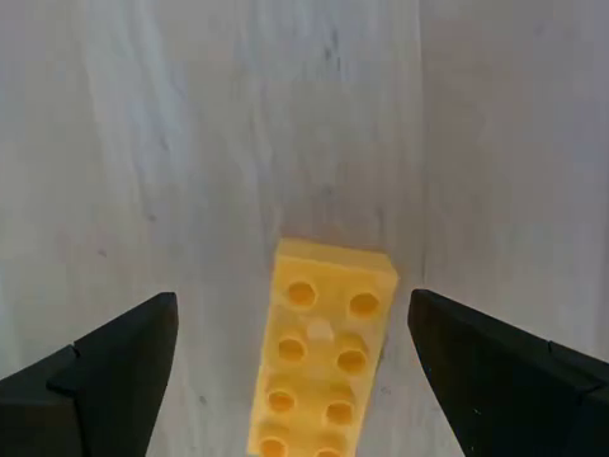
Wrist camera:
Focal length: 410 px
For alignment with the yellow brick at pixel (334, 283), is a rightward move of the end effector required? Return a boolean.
True
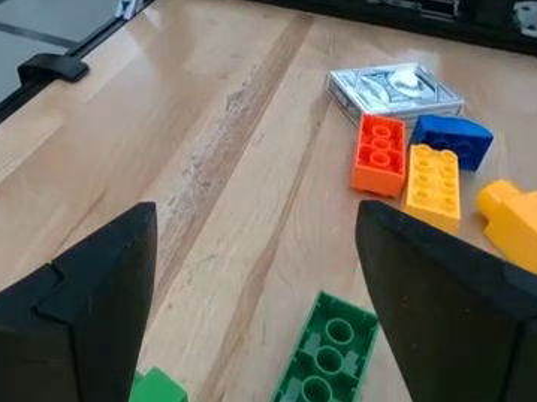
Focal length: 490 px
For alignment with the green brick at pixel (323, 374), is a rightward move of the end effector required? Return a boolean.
True
